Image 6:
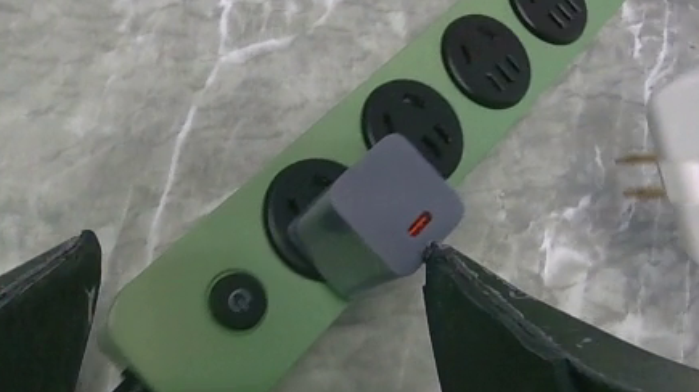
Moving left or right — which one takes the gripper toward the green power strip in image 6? Left
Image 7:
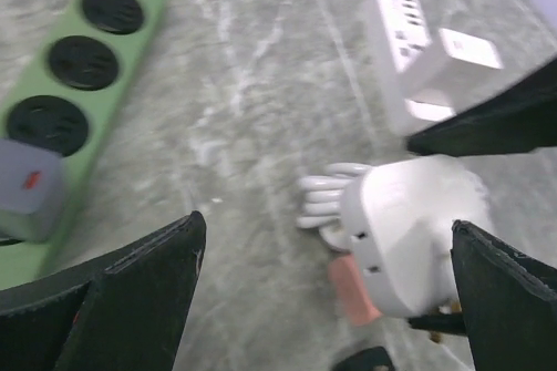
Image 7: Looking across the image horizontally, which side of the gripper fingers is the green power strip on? Left
